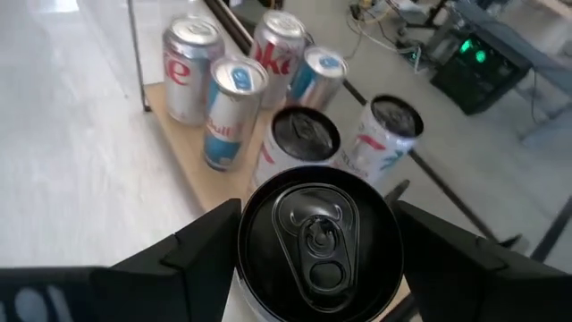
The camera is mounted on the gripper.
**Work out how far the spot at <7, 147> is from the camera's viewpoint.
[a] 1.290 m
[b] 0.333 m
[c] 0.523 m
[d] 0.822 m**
b

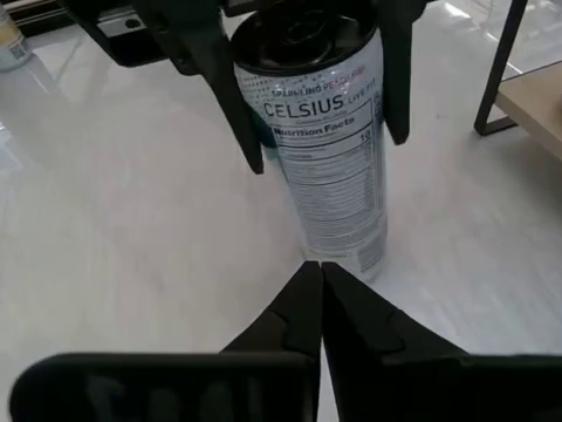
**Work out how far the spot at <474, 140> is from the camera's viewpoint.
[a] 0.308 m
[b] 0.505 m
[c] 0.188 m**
a

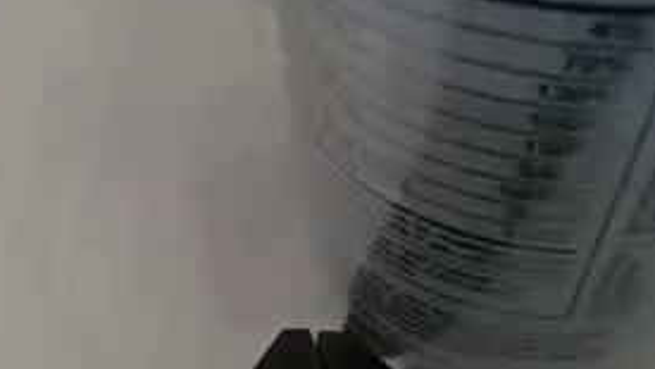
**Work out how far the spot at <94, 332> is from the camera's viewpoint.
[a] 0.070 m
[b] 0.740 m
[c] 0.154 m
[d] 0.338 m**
c

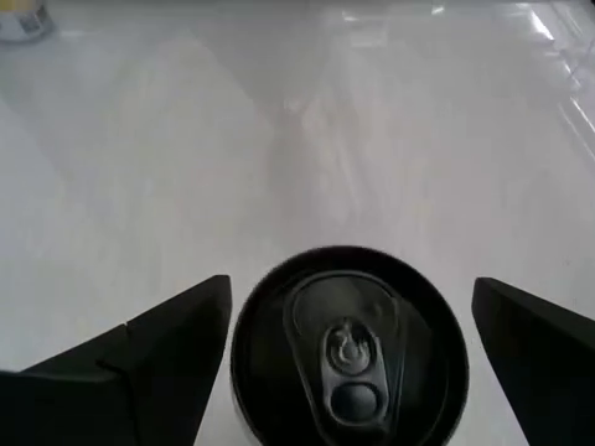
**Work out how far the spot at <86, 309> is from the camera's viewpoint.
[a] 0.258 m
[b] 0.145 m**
a

